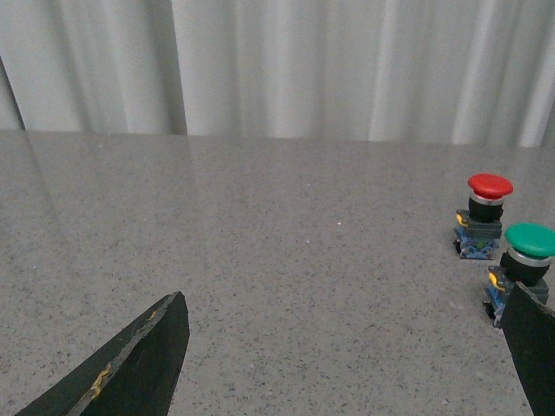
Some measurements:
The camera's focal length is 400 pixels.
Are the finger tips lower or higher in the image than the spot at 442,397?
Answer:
Higher.
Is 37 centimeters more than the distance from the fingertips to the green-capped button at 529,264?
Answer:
Yes.
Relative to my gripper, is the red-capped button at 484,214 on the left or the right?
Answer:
Right.
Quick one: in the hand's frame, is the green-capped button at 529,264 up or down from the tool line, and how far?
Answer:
9.6 centimeters down.
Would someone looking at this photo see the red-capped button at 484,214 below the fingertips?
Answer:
No.
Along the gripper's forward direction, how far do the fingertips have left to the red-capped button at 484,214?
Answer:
Approximately 23.7 centimeters.
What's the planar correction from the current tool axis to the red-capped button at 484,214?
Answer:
15.7 centimeters right and 10.9 centimeters down.
